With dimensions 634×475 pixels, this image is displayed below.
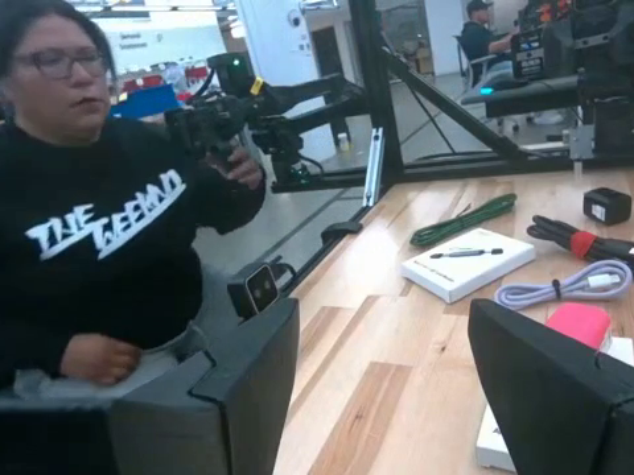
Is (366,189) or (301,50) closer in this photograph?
(366,189)

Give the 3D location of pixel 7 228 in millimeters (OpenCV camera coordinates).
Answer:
(-369, -10, 532)

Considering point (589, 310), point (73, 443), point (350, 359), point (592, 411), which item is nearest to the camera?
point (73, 443)

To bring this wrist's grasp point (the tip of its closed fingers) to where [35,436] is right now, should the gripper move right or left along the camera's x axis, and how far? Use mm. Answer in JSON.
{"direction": "left", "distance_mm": 41}

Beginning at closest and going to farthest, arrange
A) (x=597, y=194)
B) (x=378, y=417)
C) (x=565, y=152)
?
(x=378, y=417) → (x=597, y=194) → (x=565, y=152)

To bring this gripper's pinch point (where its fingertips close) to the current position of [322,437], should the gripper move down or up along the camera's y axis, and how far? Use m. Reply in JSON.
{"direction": "down", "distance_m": 0.123}

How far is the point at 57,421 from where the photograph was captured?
37mm

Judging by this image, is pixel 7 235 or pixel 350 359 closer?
pixel 350 359

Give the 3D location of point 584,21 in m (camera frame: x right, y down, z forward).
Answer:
(0.311, -0.251, 0.475)

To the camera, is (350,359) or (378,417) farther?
(350,359)

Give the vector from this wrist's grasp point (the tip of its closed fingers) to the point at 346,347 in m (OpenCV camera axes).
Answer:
(0.010, 0.082, 0.282)

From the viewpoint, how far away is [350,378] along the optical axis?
1.153 ft

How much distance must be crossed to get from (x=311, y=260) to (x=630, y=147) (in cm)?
50.4

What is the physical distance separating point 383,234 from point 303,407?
32.0 cm

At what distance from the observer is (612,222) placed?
0.463 meters

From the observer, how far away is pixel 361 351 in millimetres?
379

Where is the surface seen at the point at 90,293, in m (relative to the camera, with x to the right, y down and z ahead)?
(-0.298, 0.074, 0.583)

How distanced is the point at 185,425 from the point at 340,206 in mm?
722

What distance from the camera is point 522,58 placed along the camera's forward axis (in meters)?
0.518

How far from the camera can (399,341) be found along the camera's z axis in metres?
0.378

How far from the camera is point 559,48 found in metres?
0.482

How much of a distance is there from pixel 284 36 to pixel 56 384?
289.7 cm

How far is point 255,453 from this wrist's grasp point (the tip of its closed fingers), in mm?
48

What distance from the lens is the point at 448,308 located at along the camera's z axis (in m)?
0.404

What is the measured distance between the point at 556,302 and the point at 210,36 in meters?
3.477

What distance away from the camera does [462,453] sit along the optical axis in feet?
0.853

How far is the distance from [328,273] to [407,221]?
0.167 m
